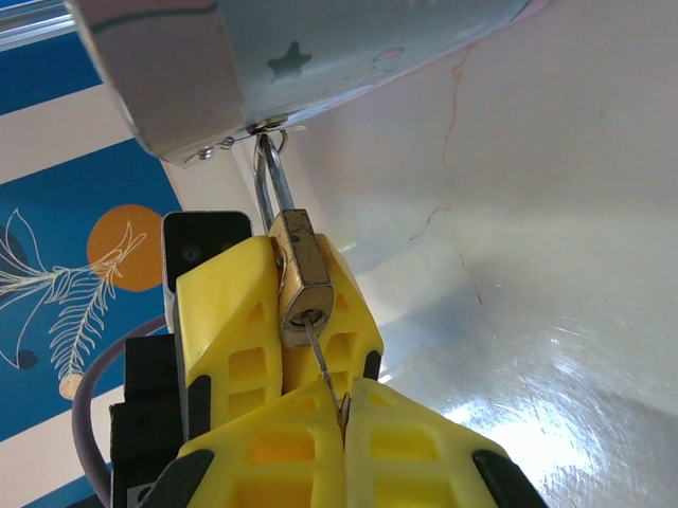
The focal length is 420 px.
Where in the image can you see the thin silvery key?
(324, 370)

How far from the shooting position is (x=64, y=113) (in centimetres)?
73.8

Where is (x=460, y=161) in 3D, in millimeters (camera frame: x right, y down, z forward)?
(36, -27, 122)

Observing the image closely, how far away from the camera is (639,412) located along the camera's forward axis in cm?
9.8

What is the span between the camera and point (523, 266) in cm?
11.5

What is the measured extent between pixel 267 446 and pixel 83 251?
817 millimetres

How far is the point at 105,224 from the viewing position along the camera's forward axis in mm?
761

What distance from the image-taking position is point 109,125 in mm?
756

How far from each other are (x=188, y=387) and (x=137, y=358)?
0.066 m

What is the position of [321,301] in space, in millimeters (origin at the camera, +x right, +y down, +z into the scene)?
(-4, 11, 100)

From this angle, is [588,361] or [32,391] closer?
[588,361]

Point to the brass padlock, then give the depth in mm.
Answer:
(304, 279), 96 mm

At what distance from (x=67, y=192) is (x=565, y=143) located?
852 mm

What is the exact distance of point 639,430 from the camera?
10.0 centimetres

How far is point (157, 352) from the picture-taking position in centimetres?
16.2

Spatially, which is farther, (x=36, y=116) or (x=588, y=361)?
(x=36, y=116)

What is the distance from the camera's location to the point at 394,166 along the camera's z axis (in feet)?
0.541

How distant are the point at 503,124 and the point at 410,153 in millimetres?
51

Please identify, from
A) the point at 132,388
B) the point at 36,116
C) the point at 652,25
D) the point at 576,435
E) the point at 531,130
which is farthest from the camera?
the point at 36,116
